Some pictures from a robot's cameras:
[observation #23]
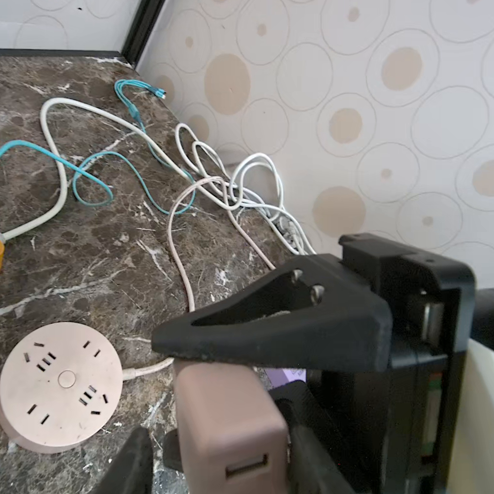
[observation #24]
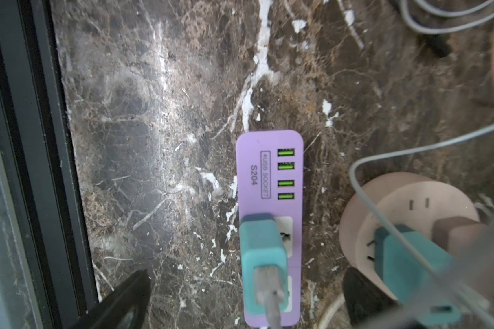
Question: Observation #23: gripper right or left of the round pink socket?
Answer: right

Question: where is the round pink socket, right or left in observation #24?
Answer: right

